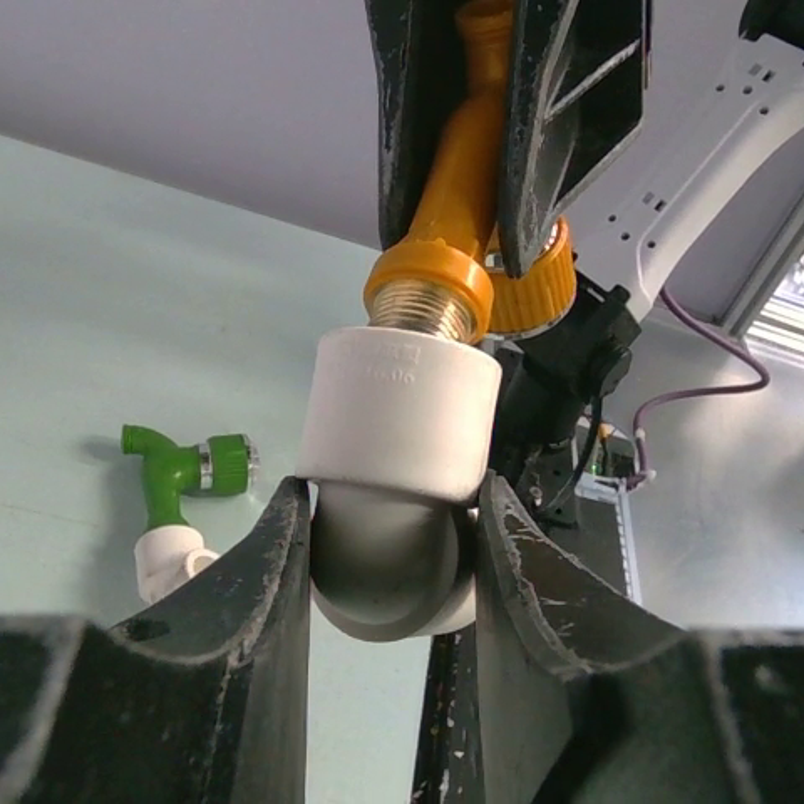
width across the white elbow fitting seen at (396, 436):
3.2 cm
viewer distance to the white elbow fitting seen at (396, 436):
12.6 cm
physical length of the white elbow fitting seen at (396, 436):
5.6 cm
